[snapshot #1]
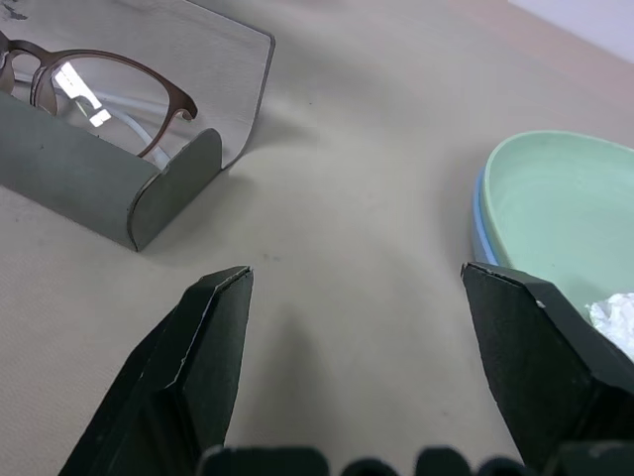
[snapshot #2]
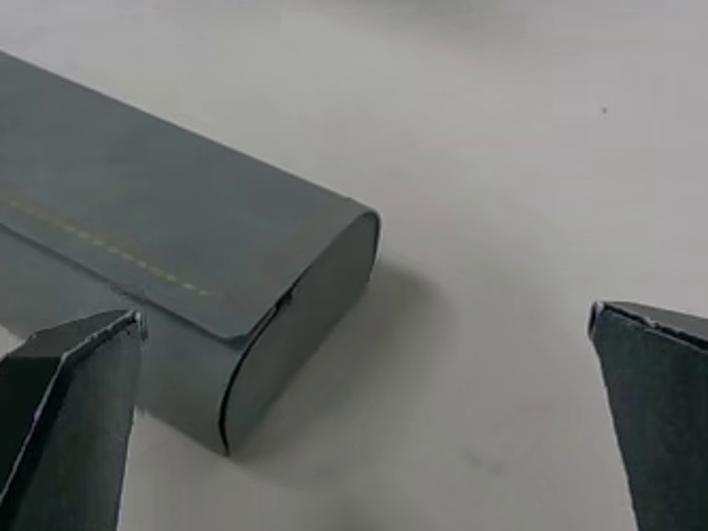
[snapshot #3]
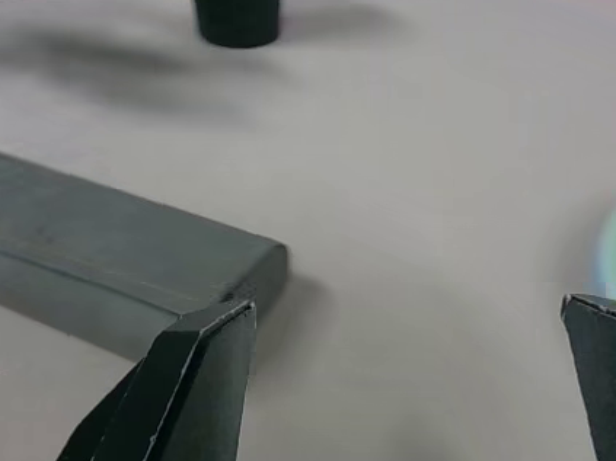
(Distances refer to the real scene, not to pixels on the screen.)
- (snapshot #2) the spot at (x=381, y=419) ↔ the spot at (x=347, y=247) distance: 32 mm
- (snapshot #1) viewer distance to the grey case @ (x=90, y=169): 127 mm
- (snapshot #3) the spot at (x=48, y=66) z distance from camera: 329 mm
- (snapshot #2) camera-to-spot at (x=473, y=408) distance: 160 mm
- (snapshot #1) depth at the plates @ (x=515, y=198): 196 mm
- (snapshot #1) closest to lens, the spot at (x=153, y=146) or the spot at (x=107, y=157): the spot at (x=107, y=157)
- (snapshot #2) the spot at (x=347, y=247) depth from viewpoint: 156 mm
